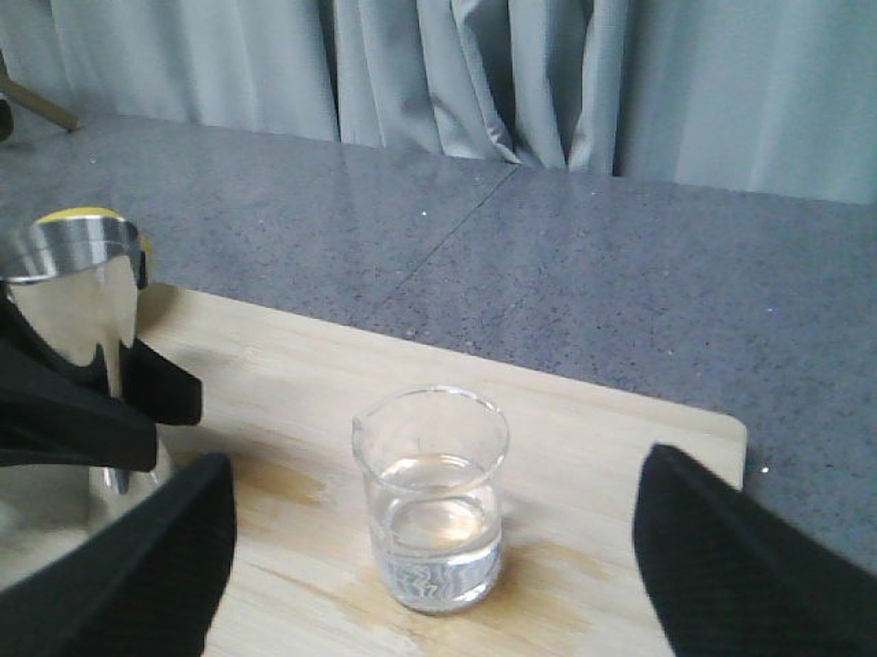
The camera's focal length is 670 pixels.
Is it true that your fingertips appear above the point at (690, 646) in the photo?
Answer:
yes
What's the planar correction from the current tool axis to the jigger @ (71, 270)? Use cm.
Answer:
11.4 cm left, then 1.0 cm up
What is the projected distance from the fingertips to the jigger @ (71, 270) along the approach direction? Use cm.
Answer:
about 10.4 cm
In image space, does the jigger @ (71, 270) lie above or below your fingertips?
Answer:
above
